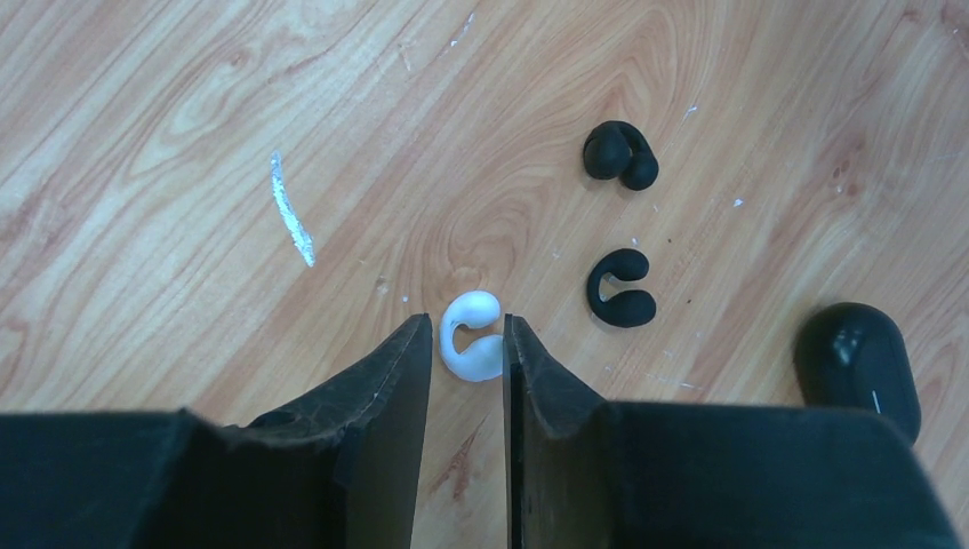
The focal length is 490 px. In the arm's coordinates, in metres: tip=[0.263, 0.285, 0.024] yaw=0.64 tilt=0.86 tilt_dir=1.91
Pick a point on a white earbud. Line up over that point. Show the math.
White earbud: pixel (472, 311)
Spot straight below the gripper: (451, 325)
Gap right in the image ≈ 0.007 m
Gap up in the image ≈ 0.005 m
Image right, in the arm's axes = (cos(yaw), sin(yaw)) = (cos(0.64), sin(0.64)) = (0.802, 0.597)
Image up, in the arm's axes = (-sin(yaw), cos(yaw)) = (-0.597, 0.802)
Move = gap right × image right + gap up × image up = 0.007 × (0.802, 0.597) + 0.005 × (-0.597, 0.802) = (0.003, 0.008) m
New position = tip + move = (0.263, 0.285) + (0.003, 0.008) = (0.266, 0.293) m
Distance to move = √(0.003² + 0.008²) = 0.009 m
Lined up before the move (within 0.02 m)? 0.009 < 0.02, so yes
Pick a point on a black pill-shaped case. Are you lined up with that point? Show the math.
Black pill-shaped case: pixel (853, 366)
Spot straight below the gripper: (451, 325)
Gap right in the image ≈ 0.147 m
Gap up in the image ≈ -0.021 m
Image right, in the arm's axes = (cos(yaw), sin(yaw)) = (cos(0.64), sin(0.64)) = (0.802, 0.597)
Image up, in the arm's axes = (-sin(yaw), cos(yaw)) = (-0.597, 0.802)
Move = gap right × image right + gap up × image up = 0.147 × (0.802, 0.597) + (-0.021) × (-0.597, 0.802) = (0.130, 0.071) m
New position = tip + move = (0.263, 0.285) + (0.130, 0.071) = (0.393, 0.356) m
Distance to move = √(0.130² + 0.071²) = 0.148 m
Lined up (within 0.02 m)? 0.148 ≥ 0.02, so no
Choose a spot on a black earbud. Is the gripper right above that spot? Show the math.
Black earbud: pixel (627, 311)
Spot straight below the gripper: (451, 325)
Gap right in the image ≈ 0.060 m
Gap up in the image ≈ 0.003 m
Image right, in the arm's axes = (cos(yaw), sin(yaw)) = (cos(0.64), sin(0.64)) = (0.802, 0.597)
Image up, in the arm's axes = (-sin(yaw), cos(yaw)) = (-0.597, 0.802)
Move = gap right × image right + gap up × image up = 0.060 × (0.802, 0.597) + 0.003 × (-0.597, 0.802) = (0.046, 0.038) m
New position = tip + move = (0.263, 0.285) + (0.046, 0.038) = (0.309, 0.323) m
Distance to move = √(0.046² + 0.038²) = 0.060 m
Lined up (within 0.02 m)? 0.060 ≥ 0.02, so no
